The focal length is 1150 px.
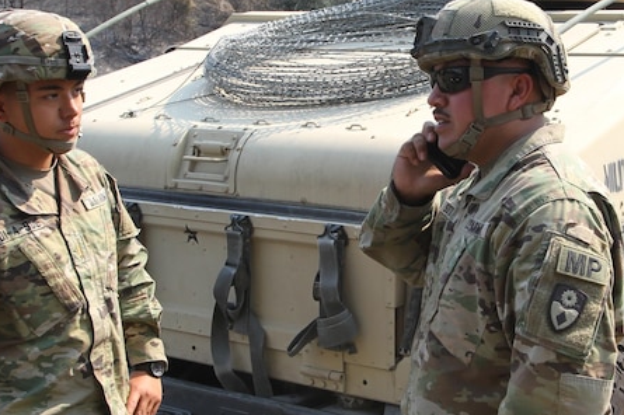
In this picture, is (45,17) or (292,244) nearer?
(45,17)

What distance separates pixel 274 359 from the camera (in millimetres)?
3484

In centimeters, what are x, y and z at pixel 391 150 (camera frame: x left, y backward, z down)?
(-22, -320, -16)

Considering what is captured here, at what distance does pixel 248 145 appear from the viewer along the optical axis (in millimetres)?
3520

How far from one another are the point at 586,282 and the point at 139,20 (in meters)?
25.6

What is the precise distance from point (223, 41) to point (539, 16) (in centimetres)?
248

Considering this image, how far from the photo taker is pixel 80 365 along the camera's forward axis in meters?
2.77

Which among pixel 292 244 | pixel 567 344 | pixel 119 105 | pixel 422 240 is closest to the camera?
pixel 567 344

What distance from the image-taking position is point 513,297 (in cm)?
213

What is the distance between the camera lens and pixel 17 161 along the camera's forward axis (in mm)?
2759

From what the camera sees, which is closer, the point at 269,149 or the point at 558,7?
the point at 269,149

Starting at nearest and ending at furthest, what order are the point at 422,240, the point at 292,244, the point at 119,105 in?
1. the point at 422,240
2. the point at 292,244
3. the point at 119,105

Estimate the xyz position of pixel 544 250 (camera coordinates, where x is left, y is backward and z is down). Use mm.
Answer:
(-430, -2085, 79)

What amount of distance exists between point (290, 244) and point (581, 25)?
156 cm

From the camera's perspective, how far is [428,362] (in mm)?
2343

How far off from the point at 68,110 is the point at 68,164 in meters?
0.21

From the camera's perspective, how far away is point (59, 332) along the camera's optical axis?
273 centimetres

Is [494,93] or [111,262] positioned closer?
[494,93]

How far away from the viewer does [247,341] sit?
137 inches

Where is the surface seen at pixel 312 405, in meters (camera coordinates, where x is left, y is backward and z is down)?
(0.00, -3.42, 0.59)

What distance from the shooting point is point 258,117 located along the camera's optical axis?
375 centimetres

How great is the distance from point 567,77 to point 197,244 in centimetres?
161

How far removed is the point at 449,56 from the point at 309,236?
1085 mm
